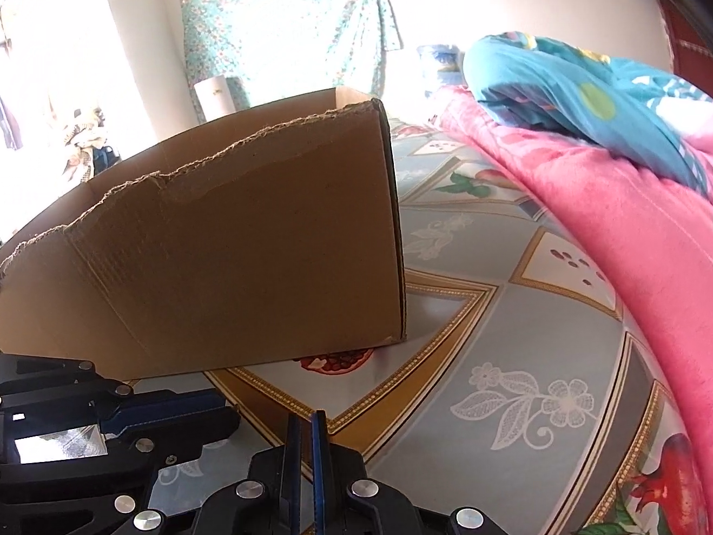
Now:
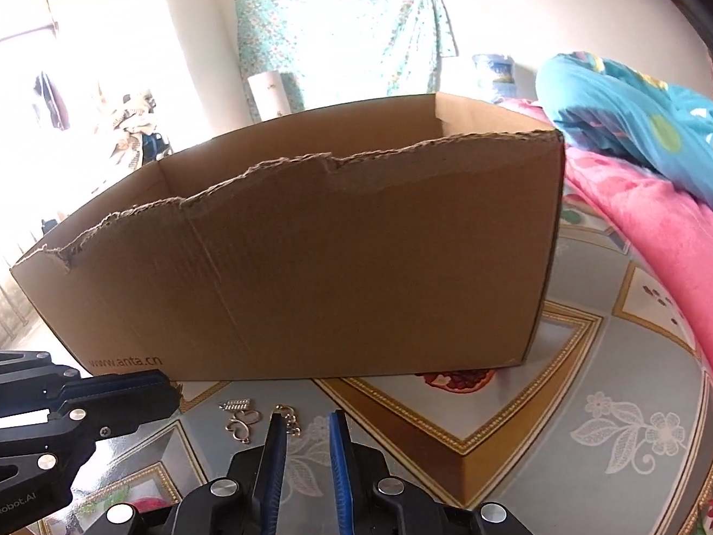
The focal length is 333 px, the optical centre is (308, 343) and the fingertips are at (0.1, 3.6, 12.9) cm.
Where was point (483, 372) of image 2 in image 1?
[361, 353]
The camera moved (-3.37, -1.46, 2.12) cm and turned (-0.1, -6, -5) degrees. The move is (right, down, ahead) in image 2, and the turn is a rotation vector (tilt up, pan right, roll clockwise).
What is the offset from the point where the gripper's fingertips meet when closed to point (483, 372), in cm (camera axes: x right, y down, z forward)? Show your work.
Match in image 1: (361, 353)
Lens distortion: too large to triangulate
Depth ≈ 16.9 cm
Right of the camera ≈ 9.9 cm
Down from the camera ≈ 1.7 cm
From the fingertips = (right, down, depth) - fingertips = (9.9, 1.7, 16.9) - (0.1, 3.6, 12.9) = (9.8, -1.9, 4.0) cm
Between the fingers? no
